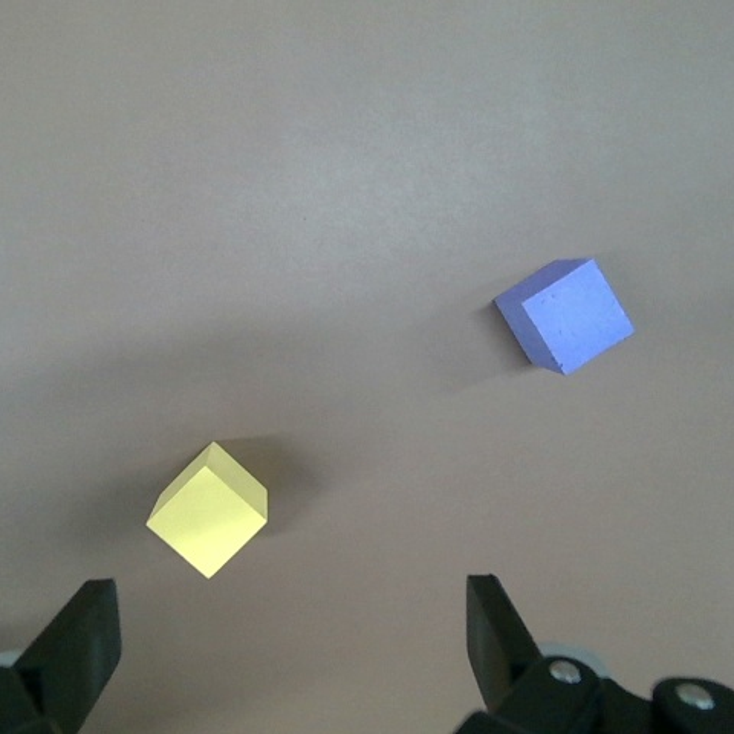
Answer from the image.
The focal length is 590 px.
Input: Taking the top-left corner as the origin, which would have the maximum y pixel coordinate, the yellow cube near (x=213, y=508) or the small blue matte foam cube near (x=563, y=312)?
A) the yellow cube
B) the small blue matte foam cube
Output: A) the yellow cube
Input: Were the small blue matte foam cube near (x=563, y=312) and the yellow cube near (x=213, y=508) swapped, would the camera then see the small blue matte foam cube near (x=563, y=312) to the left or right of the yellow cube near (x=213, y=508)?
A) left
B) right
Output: A) left
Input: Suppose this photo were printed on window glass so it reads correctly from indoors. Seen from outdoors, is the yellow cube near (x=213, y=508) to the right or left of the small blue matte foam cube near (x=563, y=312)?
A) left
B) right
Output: B) right
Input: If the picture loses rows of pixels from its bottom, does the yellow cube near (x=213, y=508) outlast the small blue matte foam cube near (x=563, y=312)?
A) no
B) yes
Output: A) no
